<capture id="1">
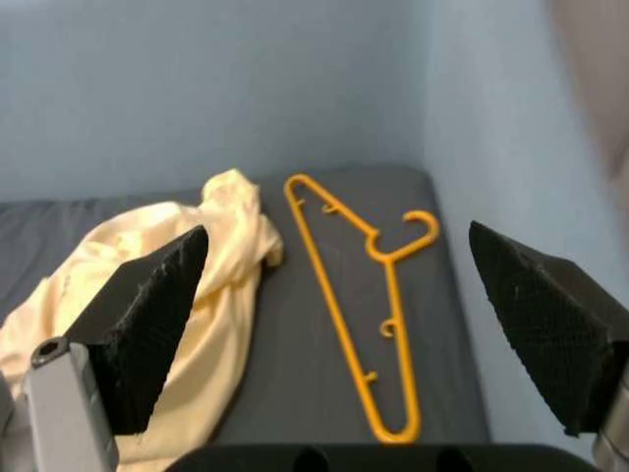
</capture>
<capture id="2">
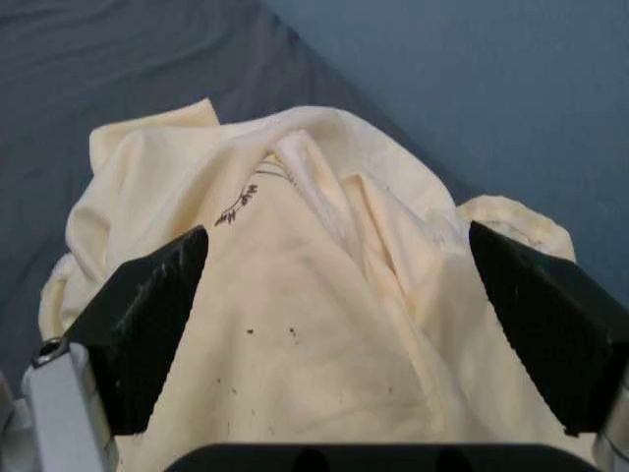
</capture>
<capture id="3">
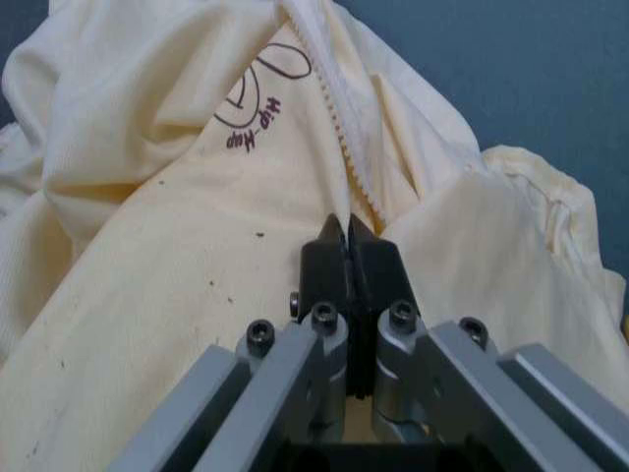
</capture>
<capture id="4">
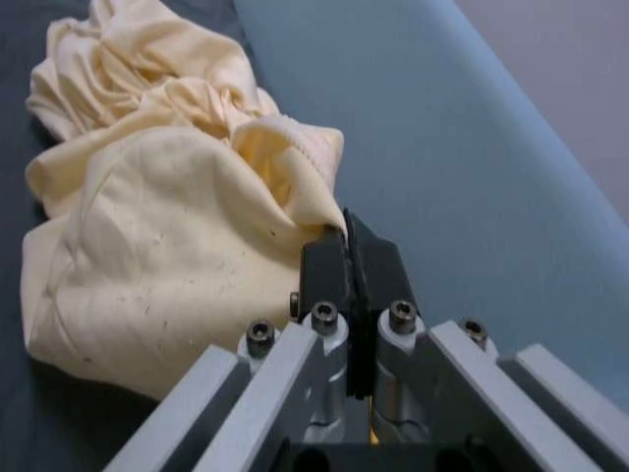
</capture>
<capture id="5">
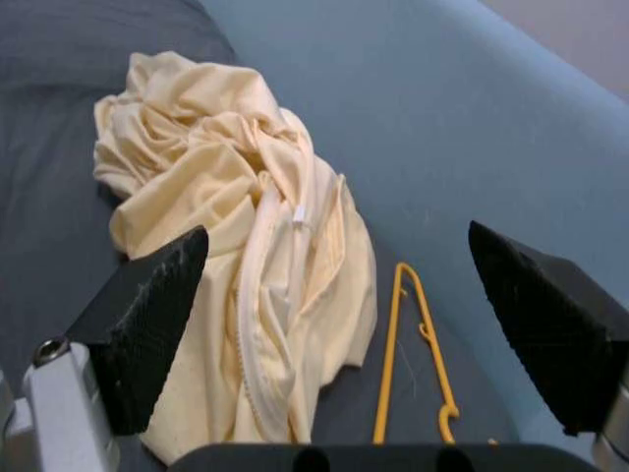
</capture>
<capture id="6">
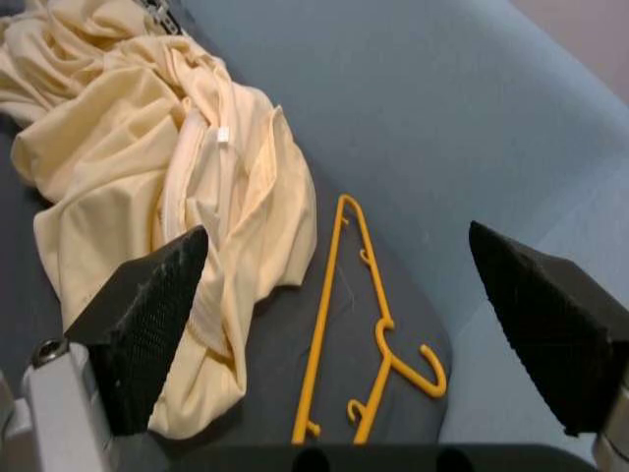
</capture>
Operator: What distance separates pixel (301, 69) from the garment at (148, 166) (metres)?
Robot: 0.464
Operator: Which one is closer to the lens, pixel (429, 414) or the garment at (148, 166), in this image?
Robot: garment at (148, 166)
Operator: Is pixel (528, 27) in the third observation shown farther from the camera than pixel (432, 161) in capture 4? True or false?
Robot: False
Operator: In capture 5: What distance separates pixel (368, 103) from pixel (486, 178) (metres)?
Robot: 0.250
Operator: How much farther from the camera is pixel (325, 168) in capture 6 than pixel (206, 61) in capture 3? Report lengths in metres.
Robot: 0.504
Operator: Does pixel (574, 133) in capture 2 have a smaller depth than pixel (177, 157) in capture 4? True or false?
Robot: False
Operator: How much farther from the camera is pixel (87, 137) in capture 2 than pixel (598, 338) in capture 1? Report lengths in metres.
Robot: 0.215
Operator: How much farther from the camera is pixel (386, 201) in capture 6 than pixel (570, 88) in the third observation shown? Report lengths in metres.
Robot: 0.298
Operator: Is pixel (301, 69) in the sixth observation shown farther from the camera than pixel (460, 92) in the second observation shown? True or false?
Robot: True
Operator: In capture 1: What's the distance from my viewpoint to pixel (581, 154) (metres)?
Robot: 0.259
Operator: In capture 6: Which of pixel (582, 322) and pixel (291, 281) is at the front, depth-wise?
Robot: pixel (582, 322)
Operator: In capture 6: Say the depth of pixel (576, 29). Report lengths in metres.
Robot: 0.553
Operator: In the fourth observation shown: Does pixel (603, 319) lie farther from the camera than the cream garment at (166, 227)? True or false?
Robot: True
